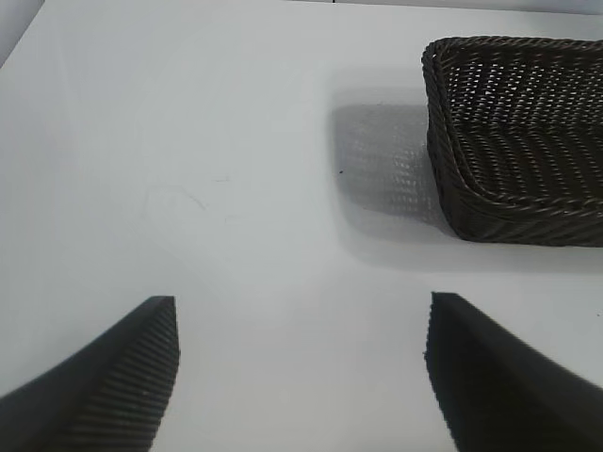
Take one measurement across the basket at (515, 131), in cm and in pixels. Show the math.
Real size ≈ 18.6 cm
Edges: (512, 38), (512, 242)
Size in pixels = 242 − 38 = 204 px
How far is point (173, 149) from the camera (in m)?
0.479
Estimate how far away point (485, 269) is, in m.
0.414
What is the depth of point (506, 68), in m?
0.458
